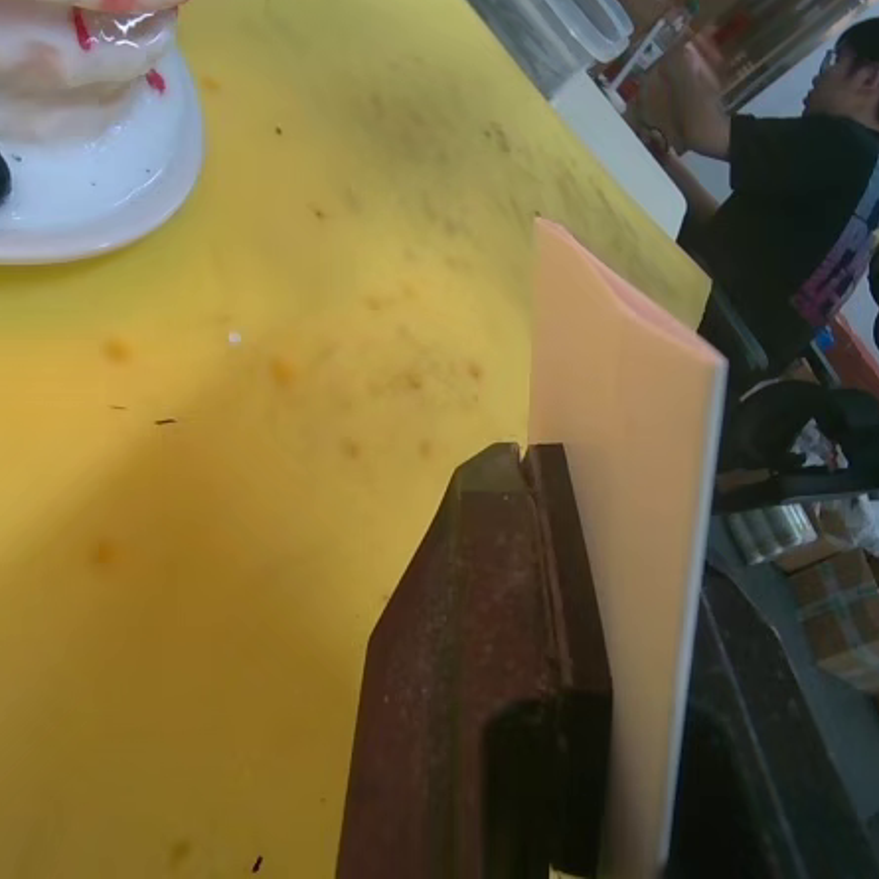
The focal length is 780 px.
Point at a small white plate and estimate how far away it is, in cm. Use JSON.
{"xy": [85, 198], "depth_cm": 14.1}
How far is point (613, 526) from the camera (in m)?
0.062
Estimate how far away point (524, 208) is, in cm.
32.2
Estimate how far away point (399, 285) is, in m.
0.225
